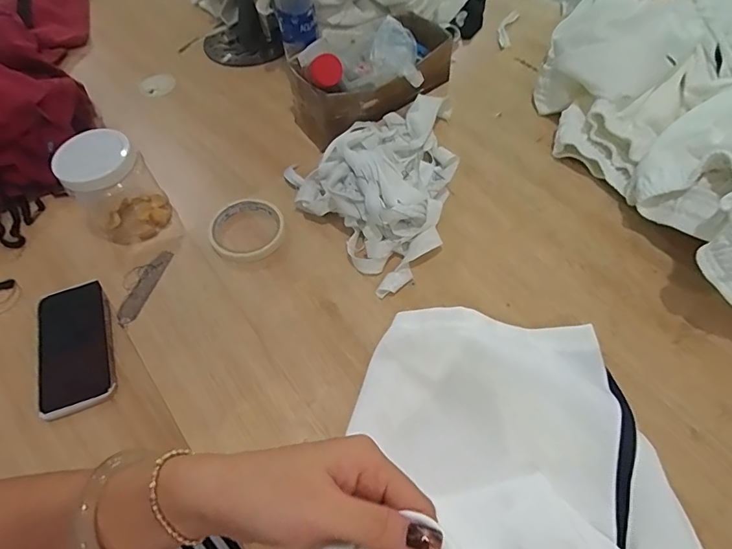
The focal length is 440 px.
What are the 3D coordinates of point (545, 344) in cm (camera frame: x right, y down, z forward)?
(17.4, 6.8, 42.5)

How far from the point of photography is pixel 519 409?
40.8 cm

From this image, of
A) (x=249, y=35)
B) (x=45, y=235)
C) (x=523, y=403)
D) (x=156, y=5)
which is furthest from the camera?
(x=156, y=5)

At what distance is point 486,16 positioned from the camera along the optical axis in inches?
33.91

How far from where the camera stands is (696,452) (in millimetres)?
396

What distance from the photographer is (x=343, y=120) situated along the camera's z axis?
0.650 meters

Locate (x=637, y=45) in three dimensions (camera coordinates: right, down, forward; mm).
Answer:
(317, -268, 514)

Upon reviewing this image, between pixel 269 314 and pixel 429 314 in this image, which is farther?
pixel 269 314

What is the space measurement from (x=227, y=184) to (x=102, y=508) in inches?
20.45

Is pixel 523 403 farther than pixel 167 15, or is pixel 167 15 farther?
pixel 167 15

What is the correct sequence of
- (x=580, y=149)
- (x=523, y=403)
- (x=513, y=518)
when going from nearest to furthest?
1. (x=513, y=518)
2. (x=523, y=403)
3. (x=580, y=149)

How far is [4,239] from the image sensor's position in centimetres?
60.7

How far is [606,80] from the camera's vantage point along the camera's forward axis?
0.528m

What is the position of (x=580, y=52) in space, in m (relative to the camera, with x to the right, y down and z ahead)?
(0.266, -0.276, 0.546)

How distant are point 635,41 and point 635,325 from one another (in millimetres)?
332

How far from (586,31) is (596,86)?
0.068 metres

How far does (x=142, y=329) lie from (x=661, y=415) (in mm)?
533

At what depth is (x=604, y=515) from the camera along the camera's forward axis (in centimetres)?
36.0

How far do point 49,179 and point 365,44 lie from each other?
1.657ft

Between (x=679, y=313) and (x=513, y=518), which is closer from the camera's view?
(x=513, y=518)

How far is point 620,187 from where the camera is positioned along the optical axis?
542mm

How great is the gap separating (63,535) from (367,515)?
186mm

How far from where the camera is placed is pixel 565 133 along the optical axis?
56.5cm
